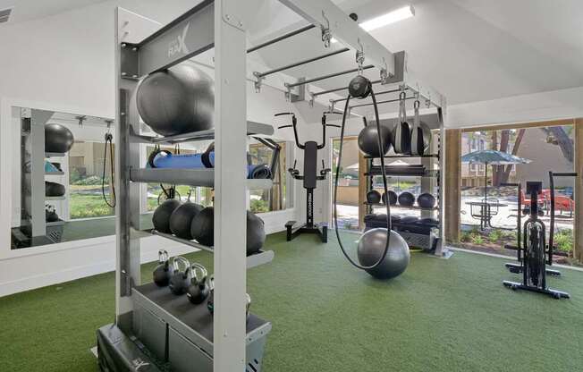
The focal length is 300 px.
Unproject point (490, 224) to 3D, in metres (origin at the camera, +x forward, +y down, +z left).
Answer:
(4.73, 0.59, -3.10)

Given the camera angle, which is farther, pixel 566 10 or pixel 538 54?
pixel 538 54

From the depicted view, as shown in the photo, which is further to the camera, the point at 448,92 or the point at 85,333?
the point at 448,92

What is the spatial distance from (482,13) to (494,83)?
1.09 m

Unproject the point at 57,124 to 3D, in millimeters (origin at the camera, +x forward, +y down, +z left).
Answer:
(3209, -646, 2467)

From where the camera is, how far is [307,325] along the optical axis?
2.23 meters

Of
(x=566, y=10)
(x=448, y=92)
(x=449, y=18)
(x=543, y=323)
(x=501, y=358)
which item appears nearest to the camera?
(x=501, y=358)

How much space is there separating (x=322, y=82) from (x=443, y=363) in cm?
432

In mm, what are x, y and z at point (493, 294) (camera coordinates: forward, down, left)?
(2805, 1002, -1859)

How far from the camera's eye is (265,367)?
1.75 metres

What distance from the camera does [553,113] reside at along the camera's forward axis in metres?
3.80

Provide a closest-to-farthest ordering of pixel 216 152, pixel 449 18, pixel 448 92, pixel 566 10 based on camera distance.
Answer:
1. pixel 216 152
2. pixel 566 10
3. pixel 449 18
4. pixel 448 92

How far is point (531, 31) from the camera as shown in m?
3.18

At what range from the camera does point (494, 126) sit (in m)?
4.26

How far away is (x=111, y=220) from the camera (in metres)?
3.61

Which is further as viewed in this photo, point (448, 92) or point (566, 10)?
point (448, 92)

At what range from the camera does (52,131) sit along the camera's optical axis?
10.4 feet

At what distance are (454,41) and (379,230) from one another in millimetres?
2470

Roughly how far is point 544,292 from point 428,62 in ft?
9.75

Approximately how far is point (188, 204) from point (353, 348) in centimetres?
136

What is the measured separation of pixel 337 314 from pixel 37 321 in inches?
88.1

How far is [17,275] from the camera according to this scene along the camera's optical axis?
2805mm

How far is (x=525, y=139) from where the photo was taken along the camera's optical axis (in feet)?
14.0
